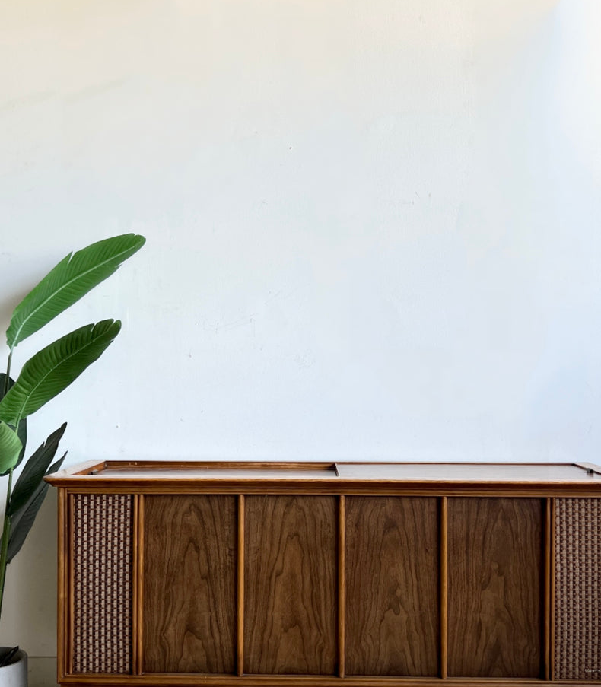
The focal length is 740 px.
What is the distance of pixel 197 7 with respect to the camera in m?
2.45

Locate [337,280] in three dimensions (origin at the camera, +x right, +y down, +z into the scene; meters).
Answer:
(0.12, -0.20, 2.41)

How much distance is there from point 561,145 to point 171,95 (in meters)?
1.27

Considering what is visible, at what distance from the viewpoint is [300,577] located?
1.93 m

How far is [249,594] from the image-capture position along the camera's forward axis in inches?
75.9

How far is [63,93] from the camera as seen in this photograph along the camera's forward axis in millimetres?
2447

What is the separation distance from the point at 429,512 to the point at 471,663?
1.33 ft

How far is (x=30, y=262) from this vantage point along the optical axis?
7.96 ft

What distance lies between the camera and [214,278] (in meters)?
2.42

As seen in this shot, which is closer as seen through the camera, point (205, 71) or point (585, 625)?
point (585, 625)

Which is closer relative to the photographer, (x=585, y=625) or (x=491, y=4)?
(x=585, y=625)

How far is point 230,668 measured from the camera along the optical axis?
1.92 m

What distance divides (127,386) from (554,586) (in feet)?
4.62

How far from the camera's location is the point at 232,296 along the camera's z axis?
241cm

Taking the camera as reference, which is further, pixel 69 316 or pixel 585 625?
pixel 69 316

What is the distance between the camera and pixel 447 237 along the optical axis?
2.41 meters

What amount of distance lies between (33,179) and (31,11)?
54 centimetres

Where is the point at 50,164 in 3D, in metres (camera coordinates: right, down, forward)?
(-0.81, -0.58, 2.44)

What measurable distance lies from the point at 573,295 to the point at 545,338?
0.17 meters

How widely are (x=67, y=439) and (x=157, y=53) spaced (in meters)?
1.28

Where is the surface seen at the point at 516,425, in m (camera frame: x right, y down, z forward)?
(0.69, 0.26, 2.37)
